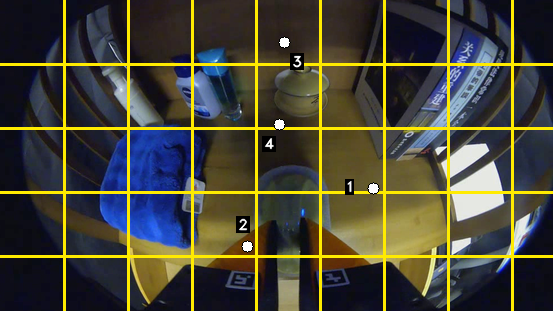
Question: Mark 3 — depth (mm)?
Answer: 251 mm

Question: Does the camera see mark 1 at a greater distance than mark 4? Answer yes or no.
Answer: no

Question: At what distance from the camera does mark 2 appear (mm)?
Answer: 98 mm

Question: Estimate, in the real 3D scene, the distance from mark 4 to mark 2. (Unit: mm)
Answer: 241 mm

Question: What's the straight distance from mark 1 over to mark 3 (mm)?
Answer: 300 mm

